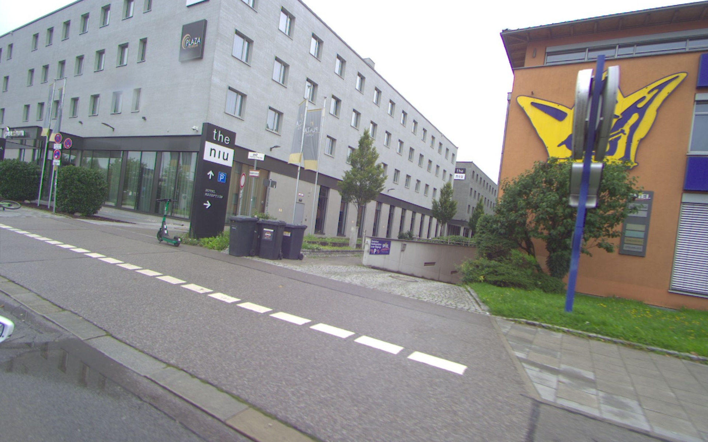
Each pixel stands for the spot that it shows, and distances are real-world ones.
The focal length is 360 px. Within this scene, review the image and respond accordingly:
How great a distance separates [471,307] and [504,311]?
59 centimetres

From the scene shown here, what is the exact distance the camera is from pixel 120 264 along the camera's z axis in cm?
724

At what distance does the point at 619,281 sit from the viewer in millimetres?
12231

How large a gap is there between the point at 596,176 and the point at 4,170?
28.1 metres

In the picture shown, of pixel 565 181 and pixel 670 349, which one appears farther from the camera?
pixel 565 181

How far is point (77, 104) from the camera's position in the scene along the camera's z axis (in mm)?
28491

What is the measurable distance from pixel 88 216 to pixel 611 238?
2113 centimetres

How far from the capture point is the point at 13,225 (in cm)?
1097

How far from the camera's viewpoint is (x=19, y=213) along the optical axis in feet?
46.1

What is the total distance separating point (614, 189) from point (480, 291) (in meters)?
4.83

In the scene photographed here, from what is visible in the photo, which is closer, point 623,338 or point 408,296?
point 623,338

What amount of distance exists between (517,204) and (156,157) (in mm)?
20393

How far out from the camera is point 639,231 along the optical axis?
12.0 metres

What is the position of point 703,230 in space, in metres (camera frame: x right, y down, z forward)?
(10.77, -0.02, 11.29)

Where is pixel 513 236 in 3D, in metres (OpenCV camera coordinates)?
(5.13, 0.18, 11.81)

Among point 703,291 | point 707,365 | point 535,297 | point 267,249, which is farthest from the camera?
point 703,291

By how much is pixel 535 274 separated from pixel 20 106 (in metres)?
44.5

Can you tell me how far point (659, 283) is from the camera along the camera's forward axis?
1171 cm

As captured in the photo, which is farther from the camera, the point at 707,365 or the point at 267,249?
the point at 267,249

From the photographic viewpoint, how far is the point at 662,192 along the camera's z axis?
11.8 metres

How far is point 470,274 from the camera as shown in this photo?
1073 centimetres

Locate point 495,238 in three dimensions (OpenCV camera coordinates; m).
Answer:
(4.53, 0.22, 11.81)

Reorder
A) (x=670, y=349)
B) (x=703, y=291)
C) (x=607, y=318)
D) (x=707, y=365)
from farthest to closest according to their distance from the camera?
(x=703, y=291), (x=607, y=318), (x=670, y=349), (x=707, y=365)
